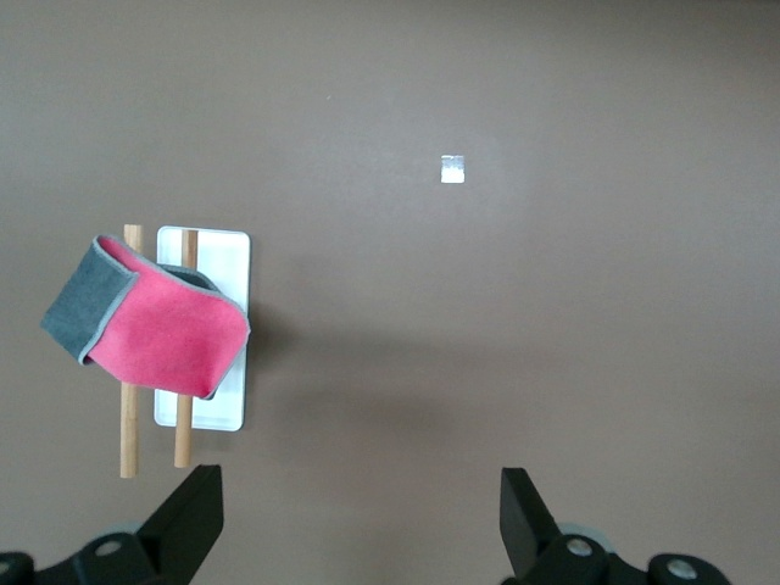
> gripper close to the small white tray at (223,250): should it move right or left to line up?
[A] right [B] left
B
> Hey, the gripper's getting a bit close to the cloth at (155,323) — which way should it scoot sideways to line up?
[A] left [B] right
A
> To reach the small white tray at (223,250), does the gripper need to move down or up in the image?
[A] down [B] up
B
